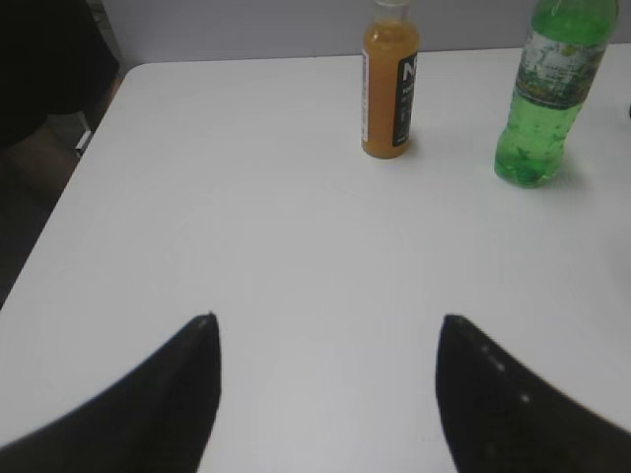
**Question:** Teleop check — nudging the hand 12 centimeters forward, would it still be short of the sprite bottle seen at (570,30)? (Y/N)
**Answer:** Y

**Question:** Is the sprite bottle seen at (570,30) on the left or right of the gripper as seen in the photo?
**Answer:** right

